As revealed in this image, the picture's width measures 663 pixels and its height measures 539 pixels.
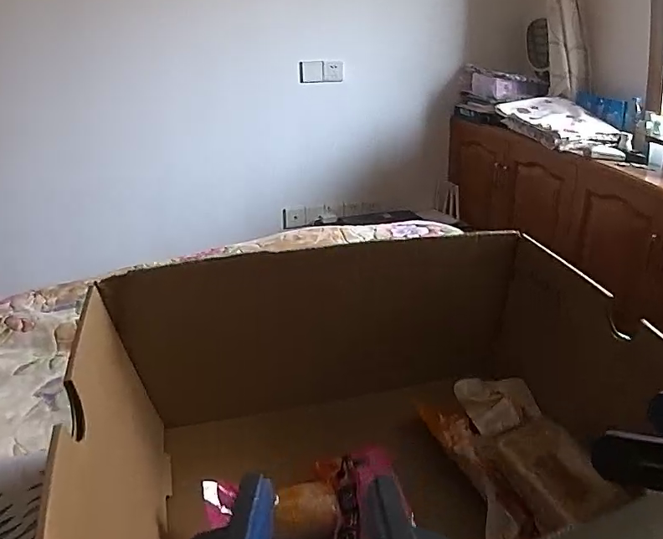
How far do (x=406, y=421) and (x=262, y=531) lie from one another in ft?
0.92

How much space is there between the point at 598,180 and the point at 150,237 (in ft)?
5.33

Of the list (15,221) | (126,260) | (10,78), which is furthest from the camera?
(126,260)

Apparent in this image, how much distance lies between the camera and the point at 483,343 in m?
0.40

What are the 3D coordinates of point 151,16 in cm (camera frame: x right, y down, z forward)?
(-62.1, -93.1, 160.8)

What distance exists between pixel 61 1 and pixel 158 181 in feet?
2.65

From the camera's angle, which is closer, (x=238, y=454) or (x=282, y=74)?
(x=238, y=454)

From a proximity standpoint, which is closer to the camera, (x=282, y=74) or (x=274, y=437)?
(x=274, y=437)

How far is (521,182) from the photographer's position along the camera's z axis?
1.83 meters

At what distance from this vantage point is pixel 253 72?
6.004 ft

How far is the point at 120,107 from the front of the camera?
1.70 m

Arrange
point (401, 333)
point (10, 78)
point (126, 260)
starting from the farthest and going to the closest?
point (126, 260), point (10, 78), point (401, 333)

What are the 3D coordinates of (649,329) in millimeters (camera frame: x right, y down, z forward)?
(179, 26, 249)

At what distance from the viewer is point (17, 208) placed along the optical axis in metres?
1.69

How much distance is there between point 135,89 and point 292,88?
591 mm

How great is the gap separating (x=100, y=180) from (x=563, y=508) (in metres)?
1.89

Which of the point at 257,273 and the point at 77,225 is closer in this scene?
the point at 257,273

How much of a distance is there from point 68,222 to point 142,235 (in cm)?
30.5

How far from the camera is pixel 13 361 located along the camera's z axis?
0.84 meters

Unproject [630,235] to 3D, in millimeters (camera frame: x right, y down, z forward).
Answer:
(897, -136, 1367)

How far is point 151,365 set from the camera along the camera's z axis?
1.070ft

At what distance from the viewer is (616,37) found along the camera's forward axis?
1.63 meters

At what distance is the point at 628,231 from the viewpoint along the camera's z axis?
1372mm
